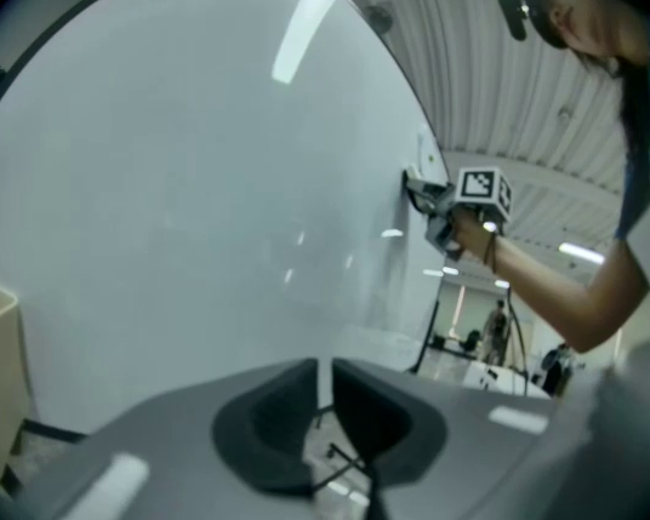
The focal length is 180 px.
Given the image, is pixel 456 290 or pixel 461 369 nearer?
pixel 461 369

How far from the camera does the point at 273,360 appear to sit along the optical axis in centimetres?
21.9

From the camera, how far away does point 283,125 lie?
0.190 metres

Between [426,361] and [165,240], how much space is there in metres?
5.050

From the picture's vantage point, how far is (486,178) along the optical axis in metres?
0.211

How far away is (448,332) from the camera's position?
4621mm

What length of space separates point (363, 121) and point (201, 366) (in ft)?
1.427

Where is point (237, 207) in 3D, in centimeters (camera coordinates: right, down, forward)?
(-8.8, -5.3, 17.1)

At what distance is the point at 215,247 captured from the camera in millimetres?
162

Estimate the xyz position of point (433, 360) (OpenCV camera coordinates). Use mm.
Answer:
(2671, 2452, 3739)

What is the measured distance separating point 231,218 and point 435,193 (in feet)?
1.083

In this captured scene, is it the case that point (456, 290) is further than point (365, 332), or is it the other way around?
point (456, 290)

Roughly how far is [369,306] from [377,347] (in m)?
0.143

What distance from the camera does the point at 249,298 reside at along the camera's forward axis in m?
0.190

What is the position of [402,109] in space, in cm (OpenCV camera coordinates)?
(19.9, -39.4, 38.2)

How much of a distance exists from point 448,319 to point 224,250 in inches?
237.92

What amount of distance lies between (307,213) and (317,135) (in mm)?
112

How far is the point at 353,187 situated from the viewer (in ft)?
0.929

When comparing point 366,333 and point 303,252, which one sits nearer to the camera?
point 303,252

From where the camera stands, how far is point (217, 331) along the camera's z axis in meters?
0.169

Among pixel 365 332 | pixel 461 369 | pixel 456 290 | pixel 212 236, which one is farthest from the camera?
pixel 456 290

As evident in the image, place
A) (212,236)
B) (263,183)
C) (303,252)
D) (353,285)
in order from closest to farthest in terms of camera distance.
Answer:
(212,236), (263,183), (303,252), (353,285)

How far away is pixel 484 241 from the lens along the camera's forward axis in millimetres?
239
